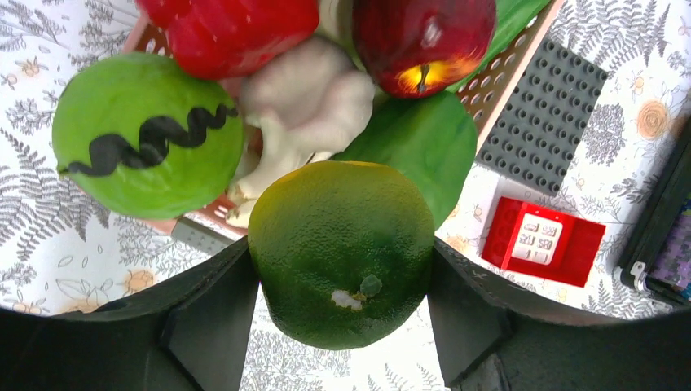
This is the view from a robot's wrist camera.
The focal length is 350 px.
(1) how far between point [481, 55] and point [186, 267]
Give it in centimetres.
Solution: roughly 26 cm
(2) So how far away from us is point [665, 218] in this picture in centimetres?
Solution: 34 cm or so.
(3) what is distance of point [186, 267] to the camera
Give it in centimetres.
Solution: That's 29 cm.
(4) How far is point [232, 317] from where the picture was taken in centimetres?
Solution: 11 cm or so.
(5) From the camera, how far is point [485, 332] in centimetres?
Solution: Depth: 8 cm.
